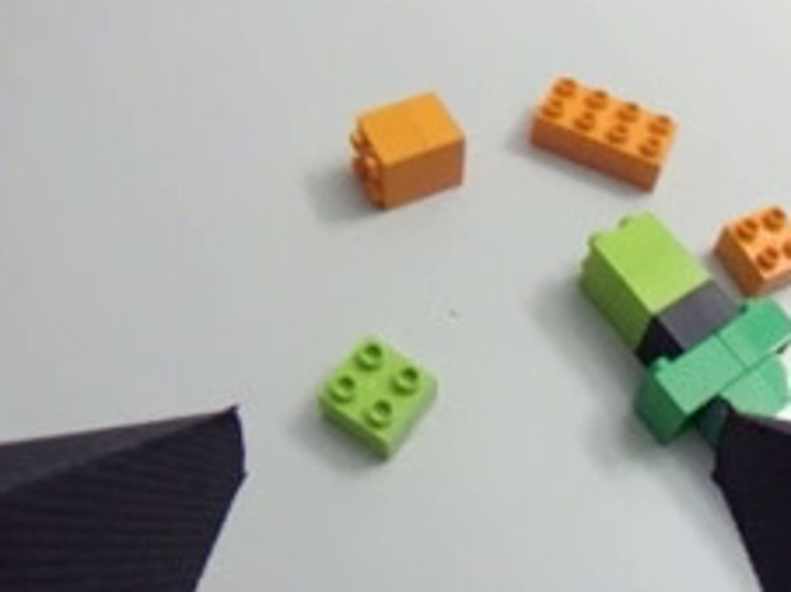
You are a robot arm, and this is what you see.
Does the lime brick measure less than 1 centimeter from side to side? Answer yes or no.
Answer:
no
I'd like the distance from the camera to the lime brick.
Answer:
27.4 centimeters from the camera.
